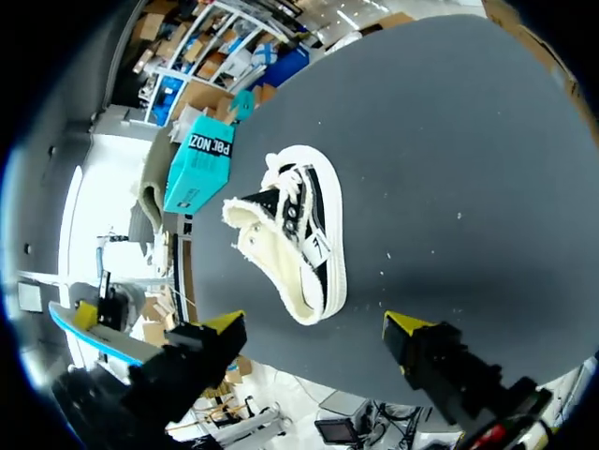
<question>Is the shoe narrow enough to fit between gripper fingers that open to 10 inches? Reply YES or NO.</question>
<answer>YES</answer>
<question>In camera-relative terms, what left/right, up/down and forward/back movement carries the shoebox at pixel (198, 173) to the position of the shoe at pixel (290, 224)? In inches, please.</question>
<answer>11.2 inches right / 6.4 inches down / 9.3 inches back</answer>
